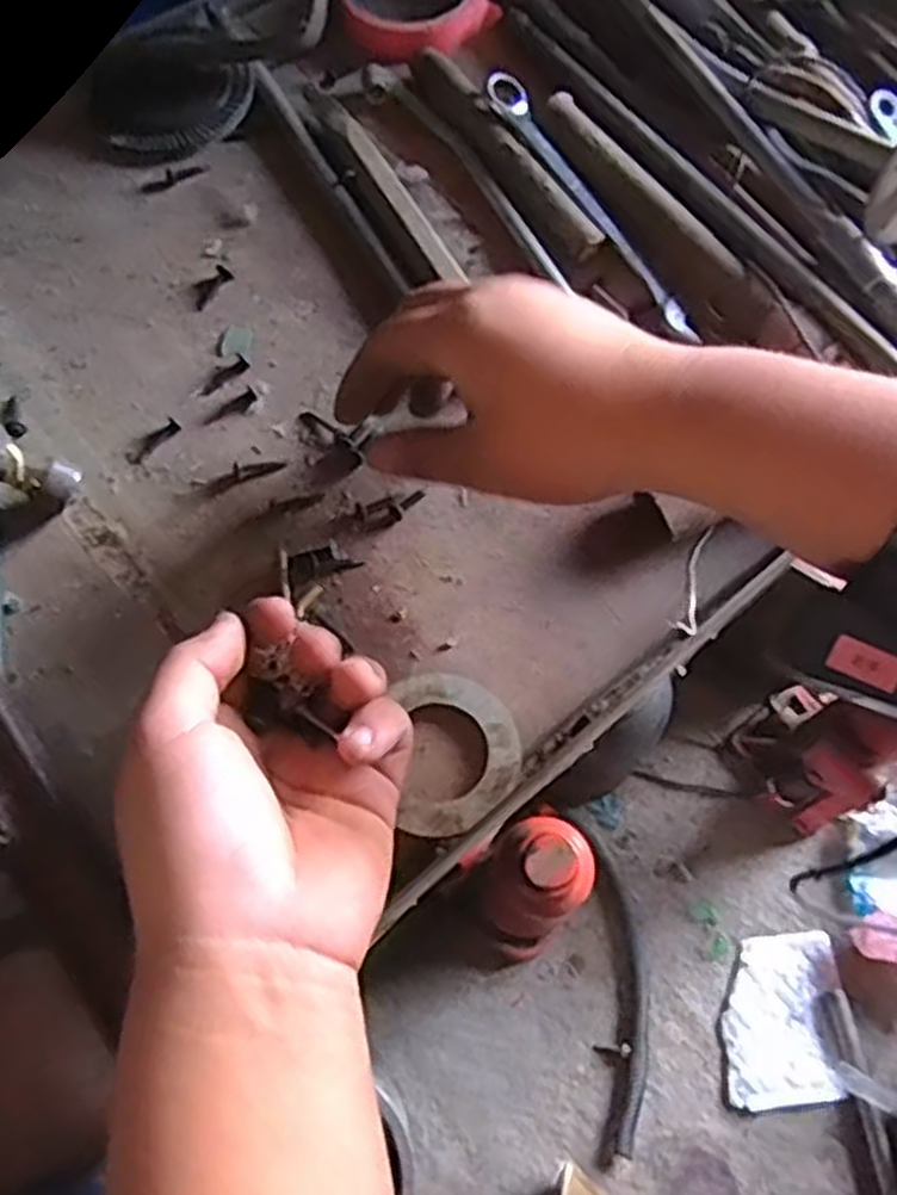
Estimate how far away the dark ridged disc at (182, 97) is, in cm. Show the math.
Edge pixels: (89, 103), (252, 103)
Real span parallel to the image plane: about 9.6 cm
Span in the image = 252 - 89 = 163 px
Focal length: about 910 px
Distance from the camera = focal length * real span / span in the image = 910 * 9.6 / 163 = 53.6 cm
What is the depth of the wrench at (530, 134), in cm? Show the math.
Edge pixels: (489, 74), (692, 343)
Real span parallel to the image plane: about 18.7 cm
Span in the image = sqrt((692 - 489)^2 + (343 - 74)^2) = 337 px
Distance from the camera = focal length * real span / span in the image = 910 * 18.7 / 337 = 50.5 cm
